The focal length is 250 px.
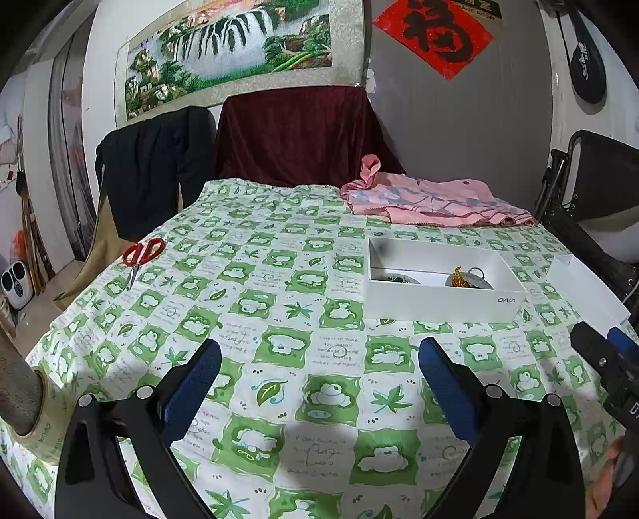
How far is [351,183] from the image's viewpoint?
0.561m

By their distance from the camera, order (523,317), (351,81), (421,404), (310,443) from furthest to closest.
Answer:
(351,81)
(523,317)
(421,404)
(310,443)

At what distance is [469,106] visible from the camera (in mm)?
583

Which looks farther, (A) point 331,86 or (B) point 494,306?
(A) point 331,86

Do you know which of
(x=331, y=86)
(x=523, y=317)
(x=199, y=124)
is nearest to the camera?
(x=523, y=317)

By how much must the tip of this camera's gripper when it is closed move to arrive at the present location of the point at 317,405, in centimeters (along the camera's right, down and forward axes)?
(-0.2, 6.3, 3.2)

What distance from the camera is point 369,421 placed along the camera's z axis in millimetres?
149

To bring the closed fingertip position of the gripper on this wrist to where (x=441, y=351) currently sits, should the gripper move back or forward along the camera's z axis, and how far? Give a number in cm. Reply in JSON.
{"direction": "back", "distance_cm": 3.7}

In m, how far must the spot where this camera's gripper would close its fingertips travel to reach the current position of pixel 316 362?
0.076

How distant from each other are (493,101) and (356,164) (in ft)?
1.988

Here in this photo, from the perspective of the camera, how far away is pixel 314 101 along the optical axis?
52.1 centimetres

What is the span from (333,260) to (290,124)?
1.481ft

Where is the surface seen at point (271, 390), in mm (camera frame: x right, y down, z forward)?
(-38, 91, 171)

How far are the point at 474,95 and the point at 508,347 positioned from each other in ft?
2.767

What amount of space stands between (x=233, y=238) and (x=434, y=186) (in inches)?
25.34

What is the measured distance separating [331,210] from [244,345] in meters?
0.348

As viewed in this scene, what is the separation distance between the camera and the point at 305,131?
0.567 m

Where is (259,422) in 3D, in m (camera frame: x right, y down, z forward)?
(-0.044, 0.107, 0.147)

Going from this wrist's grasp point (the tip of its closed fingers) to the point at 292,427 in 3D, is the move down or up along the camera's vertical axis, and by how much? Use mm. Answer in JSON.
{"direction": "down", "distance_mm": 73}

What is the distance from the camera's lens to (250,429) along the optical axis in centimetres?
14.1

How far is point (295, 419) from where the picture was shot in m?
0.151

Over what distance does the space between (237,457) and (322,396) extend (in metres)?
0.079

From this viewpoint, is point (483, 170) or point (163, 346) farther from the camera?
point (483, 170)

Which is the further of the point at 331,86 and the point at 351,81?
the point at 351,81

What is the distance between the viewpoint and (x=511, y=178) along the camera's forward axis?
0.671 meters

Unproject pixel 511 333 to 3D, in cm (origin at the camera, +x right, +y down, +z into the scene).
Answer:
(21.1, 6.8, 20.6)

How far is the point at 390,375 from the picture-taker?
0.183 metres
